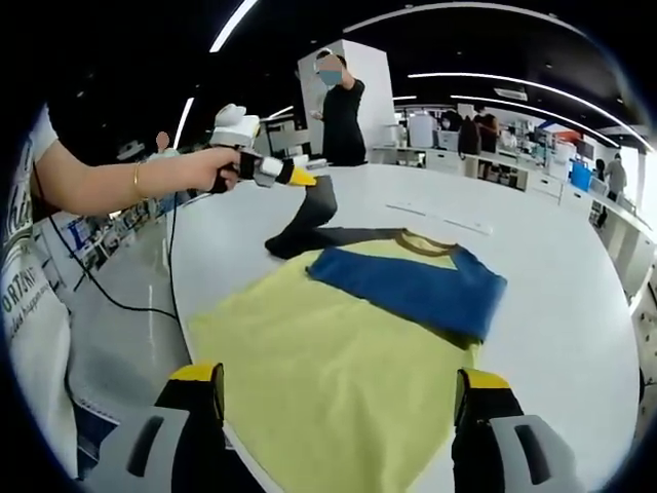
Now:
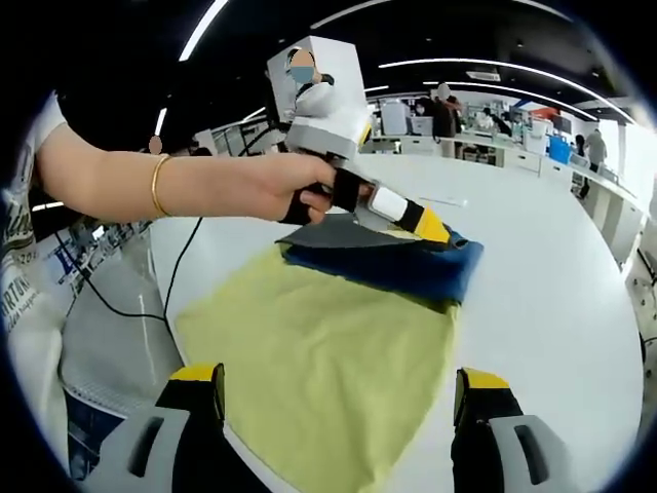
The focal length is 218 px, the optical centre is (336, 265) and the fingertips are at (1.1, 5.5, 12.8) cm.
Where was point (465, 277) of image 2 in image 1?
[488, 314]
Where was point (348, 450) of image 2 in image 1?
[362, 475]
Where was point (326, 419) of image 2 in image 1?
[341, 443]
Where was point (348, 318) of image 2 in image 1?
[370, 345]
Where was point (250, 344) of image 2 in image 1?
[267, 359]
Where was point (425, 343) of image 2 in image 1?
[445, 378]
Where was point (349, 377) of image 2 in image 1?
[367, 404]
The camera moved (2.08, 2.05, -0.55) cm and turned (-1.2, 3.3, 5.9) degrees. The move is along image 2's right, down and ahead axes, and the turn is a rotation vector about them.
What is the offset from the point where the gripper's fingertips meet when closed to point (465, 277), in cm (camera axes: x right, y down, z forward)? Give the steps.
Match in image 1: (488, 314)
Lens distortion: too large to triangulate
Depth ≈ 23.9 cm
Right of the camera ≈ 16.2 cm
Down from the camera ≈ 1.6 cm
From the fingertips = (right, down, depth) − fingertips = (16.2, 1.6, 23.9) − (1.1, 5.5, 12.8) = (15.1, -3.9, 11.1) cm
Between the fingers? no
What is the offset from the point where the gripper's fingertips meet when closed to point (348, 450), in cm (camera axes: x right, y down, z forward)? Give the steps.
Match in image 1: (362, 475)
Lens distortion: too large to triangulate
Depth ≈ 12.6 cm
Right of the camera ≈ 0.9 cm
Down from the camera ≈ 14.7 cm
From the fingertips = (right, down, depth) − fingertips = (0.9, 14.7, 12.6) − (1.1, 5.5, 12.8) = (-0.2, 9.2, -0.2) cm
Between the fingers? no
